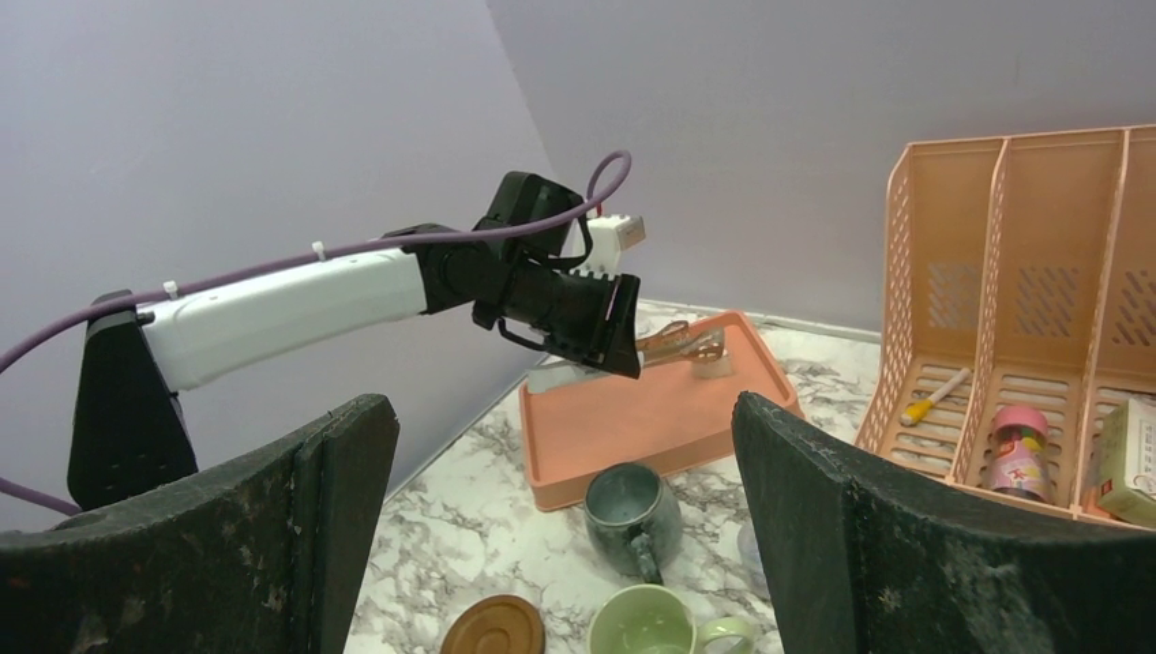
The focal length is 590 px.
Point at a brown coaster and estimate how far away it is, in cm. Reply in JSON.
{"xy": [499, 627], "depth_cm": 59.2}
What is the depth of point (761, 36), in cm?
64.9
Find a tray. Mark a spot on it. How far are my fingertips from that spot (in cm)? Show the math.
Where the fingertips would meet: pixel (560, 406), depth: about 14.9 cm
Tray: pixel (652, 418), depth: about 76.1 cm
Forward = object depth - fingertip depth = 76.1 - 14.9 = 61.2 cm
Right of the fingertips: about 9.7 cm
Down from the fingertips: about 9.4 cm
Distance = sqrt(forward^2 + right^2 + down^2) = sqrt(61.2^2 + 9.7^2 + 9.4^2) = 62.7 cm
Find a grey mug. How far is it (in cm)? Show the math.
Location: (631, 504)
Opposite edges: (616, 569), (649, 468)
Size in the image = sqrt((649 - 616)^2 + (569 - 468)^2) = 106 px
True size: about 10.2 cm
Depth = focal length * true size / size in the image = 590 * 10.2 / 106 = 56.8 cm
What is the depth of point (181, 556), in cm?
7.1
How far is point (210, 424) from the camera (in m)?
0.69
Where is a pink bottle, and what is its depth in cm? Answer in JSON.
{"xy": [1017, 476], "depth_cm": 50.1}
